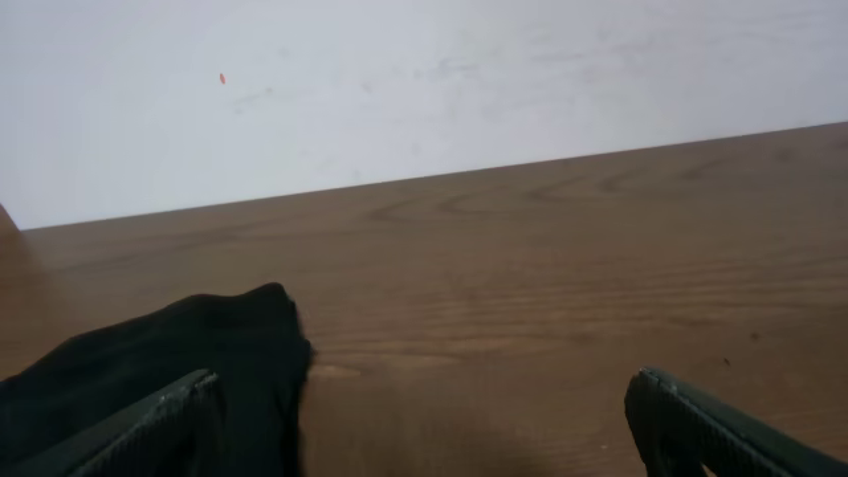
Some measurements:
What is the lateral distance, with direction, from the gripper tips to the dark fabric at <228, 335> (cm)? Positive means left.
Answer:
14.5
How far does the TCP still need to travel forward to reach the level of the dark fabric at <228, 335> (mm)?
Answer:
179
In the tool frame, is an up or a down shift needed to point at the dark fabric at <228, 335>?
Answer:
down
